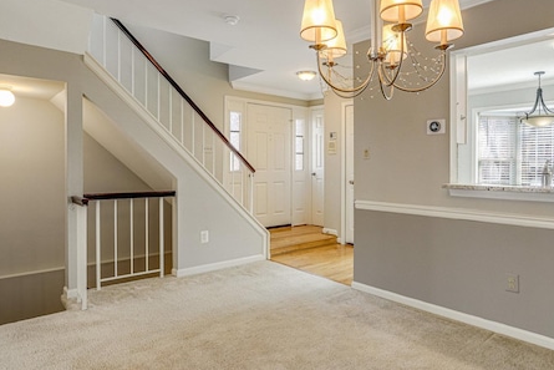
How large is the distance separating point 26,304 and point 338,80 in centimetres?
435

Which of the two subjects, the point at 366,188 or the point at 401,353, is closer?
the point at 401,353

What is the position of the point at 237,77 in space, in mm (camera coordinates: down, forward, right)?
(-1554, 5526, -567)

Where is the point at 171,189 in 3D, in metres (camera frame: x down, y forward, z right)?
(0.05, 4.22, -1.14)

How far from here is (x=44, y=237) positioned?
14.9 ft

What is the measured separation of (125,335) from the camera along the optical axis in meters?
2.68

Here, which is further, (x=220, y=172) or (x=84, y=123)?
(x=220, y=172)

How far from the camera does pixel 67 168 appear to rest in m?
3.43

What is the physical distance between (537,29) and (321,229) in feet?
14.0

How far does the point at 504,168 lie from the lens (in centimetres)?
533

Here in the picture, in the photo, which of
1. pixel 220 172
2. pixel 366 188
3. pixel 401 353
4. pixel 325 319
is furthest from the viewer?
pixel 220 172

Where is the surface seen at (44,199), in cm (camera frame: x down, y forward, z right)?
(17, 452, -265)

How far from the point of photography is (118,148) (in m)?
4.41

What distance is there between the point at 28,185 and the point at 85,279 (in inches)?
73.8

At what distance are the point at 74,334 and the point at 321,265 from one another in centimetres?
255

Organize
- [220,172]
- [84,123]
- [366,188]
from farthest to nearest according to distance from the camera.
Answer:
1. [220,172]
2. [84,123]
3. [366,188]

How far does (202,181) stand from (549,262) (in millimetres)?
3214

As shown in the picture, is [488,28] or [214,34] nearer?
[488,28]

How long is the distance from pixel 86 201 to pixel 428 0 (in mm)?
3117

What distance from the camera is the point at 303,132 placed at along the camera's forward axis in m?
6.63

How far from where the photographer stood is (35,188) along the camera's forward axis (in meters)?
4.46

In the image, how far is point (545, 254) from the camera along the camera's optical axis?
7.84ft

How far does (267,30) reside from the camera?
351 centimetres
